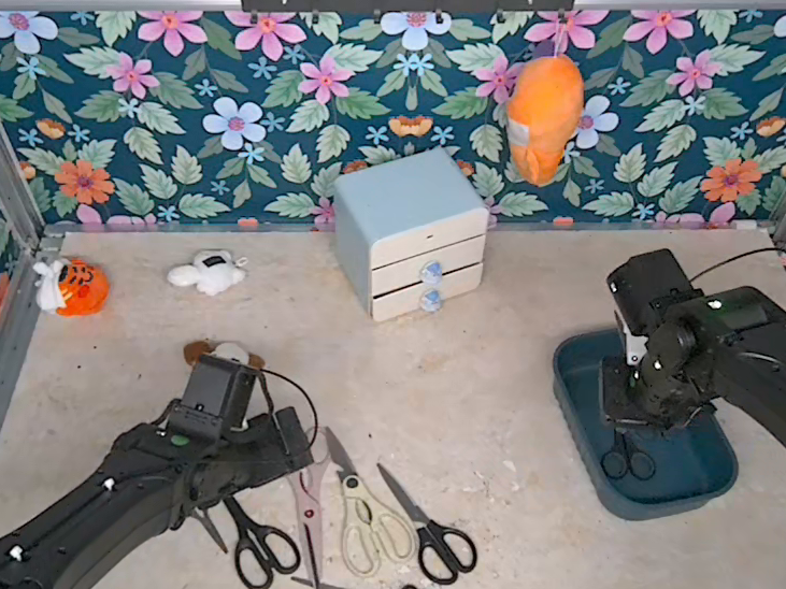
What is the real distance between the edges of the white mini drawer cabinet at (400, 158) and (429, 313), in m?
0.219
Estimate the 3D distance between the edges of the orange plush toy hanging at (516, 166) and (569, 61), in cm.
15.0
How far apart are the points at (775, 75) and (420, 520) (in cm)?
75.5
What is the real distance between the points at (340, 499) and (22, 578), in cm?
51.2
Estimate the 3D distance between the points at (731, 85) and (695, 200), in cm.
20.2
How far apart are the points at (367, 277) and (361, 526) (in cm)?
31.6
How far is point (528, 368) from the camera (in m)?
1.059
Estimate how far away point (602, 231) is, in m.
1.248
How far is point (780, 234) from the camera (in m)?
1.248
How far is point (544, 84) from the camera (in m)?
0.977
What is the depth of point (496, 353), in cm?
108.8
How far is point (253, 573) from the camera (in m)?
0.890
